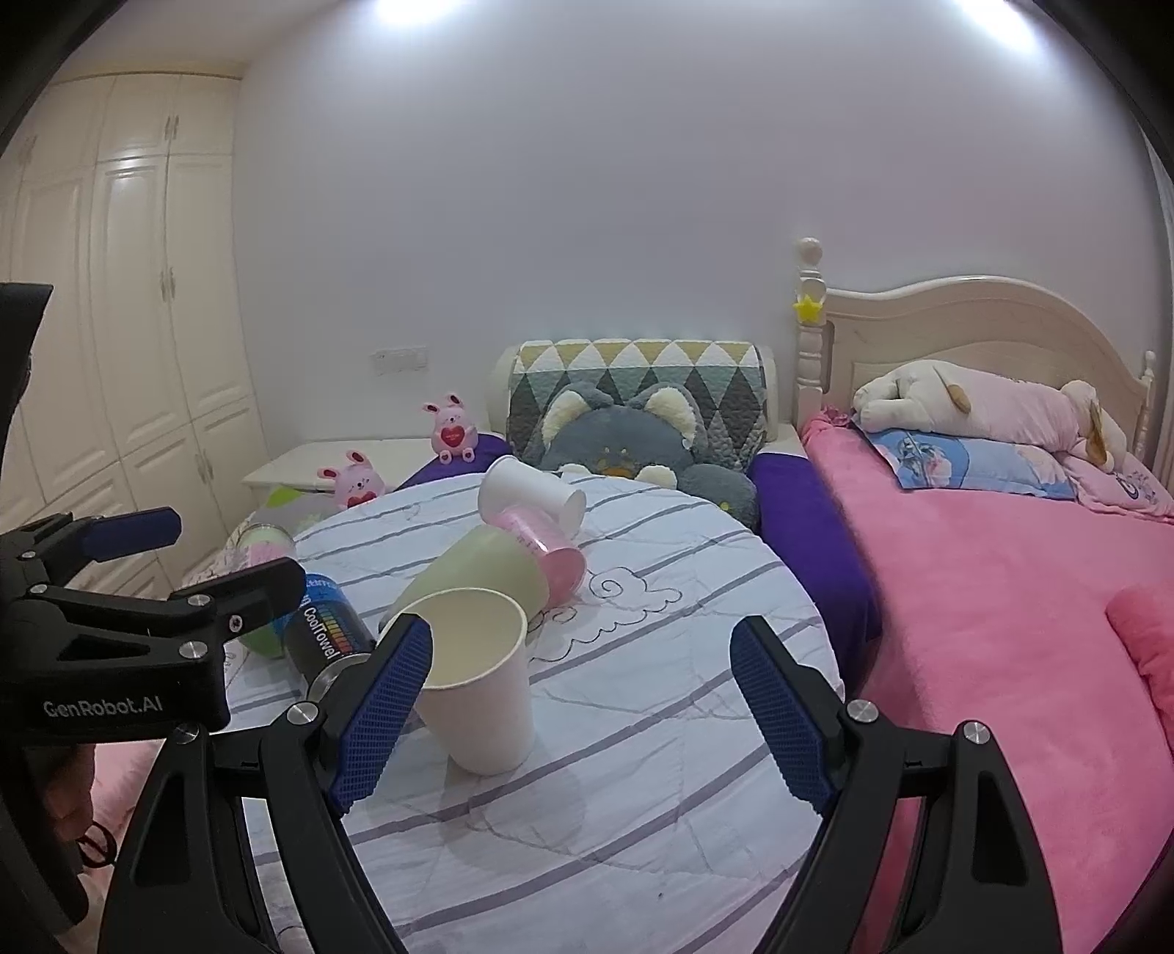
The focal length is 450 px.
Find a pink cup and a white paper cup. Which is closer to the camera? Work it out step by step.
Pink cup: pixel (564, 564), depth ≈ 32.6 cm
White paper cup: pixel (511, 481), depth ≈ 41.0 cm
Depths: 32.6 < 41.0
Answer: pink cup
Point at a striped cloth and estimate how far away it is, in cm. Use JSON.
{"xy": [650, 823], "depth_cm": 17.5}
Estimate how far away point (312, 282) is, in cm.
133.4
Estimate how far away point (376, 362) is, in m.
1.433
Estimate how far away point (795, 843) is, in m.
0.152
